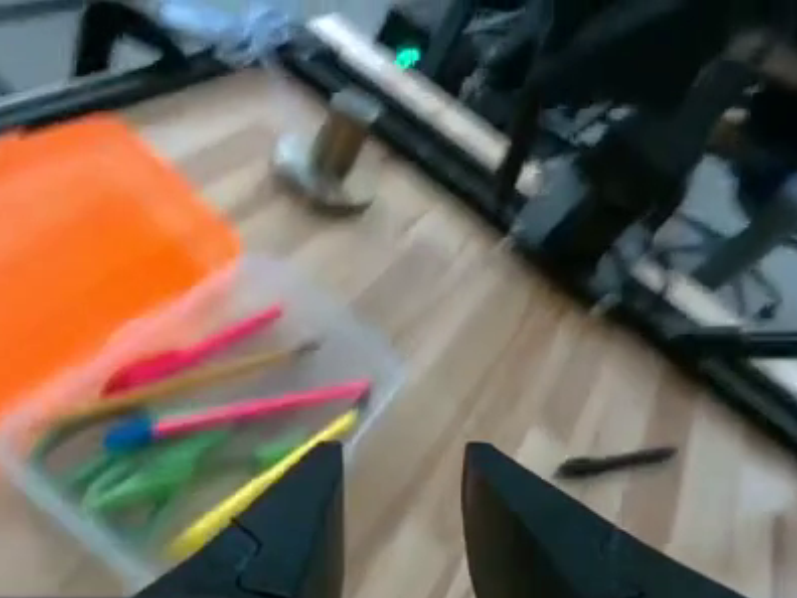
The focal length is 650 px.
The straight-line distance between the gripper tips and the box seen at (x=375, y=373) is 0.325 metres.
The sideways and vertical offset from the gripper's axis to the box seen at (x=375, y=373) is 0.004 metres to the right and 0.099 metres down.
